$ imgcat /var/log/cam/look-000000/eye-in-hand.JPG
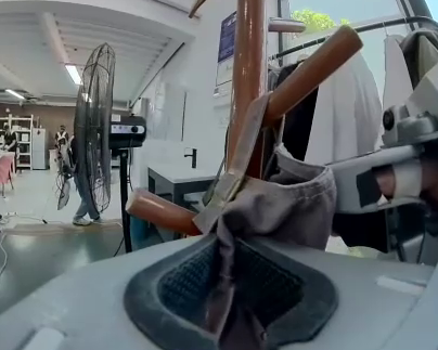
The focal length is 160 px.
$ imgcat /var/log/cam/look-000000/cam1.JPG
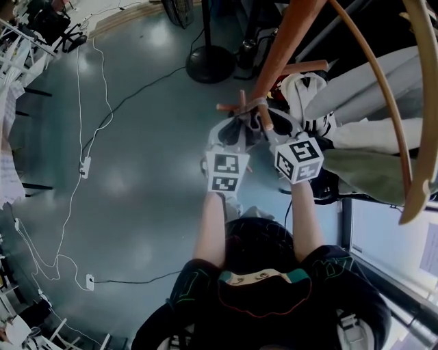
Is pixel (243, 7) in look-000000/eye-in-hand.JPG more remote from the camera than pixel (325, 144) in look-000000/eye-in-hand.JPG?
No
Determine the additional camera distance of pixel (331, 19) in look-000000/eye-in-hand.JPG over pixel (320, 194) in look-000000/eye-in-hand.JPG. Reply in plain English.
Pixel (331, 19) in look-000000/eye-in-hand.JPG is farther from the camera than pixel (320, 194) in look-000000/eye-in-hand.JPG by 61 centimeters.
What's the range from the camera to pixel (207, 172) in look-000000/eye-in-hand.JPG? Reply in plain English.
Pixel (207, 172) in look-000000/eye-in-hand.JPG lies at roughly 125 centimeters from the camera.
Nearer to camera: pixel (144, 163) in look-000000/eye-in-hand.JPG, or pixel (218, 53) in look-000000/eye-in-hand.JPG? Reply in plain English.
The nearer to the camera, of pixel (144, 163) in look-000000/eye-in-hand.JPG and pixel (218, 53) in look-000000/eye-in-hand.JPG, is pixel (218, 53) in look-000000/eye-in-hand.JPG.
